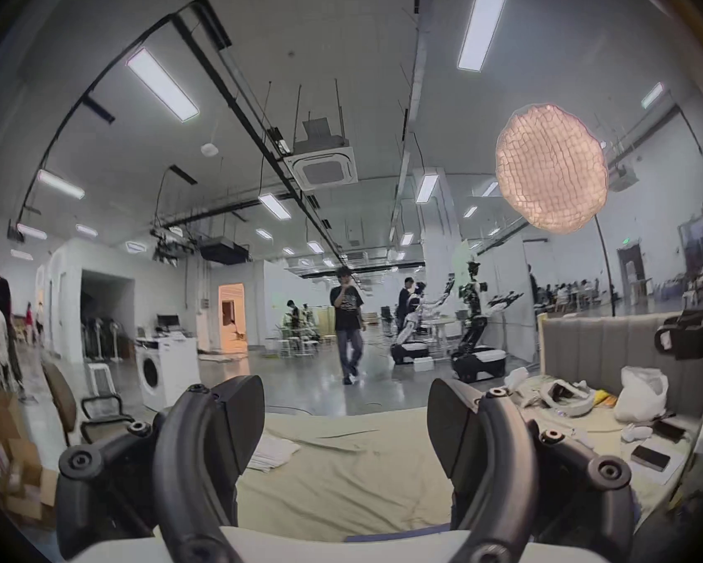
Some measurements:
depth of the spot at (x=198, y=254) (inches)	276.0
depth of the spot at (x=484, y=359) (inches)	98.0
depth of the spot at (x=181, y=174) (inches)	203.1
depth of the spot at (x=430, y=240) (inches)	256.2
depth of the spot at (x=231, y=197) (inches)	261.7
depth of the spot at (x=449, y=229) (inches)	253.1
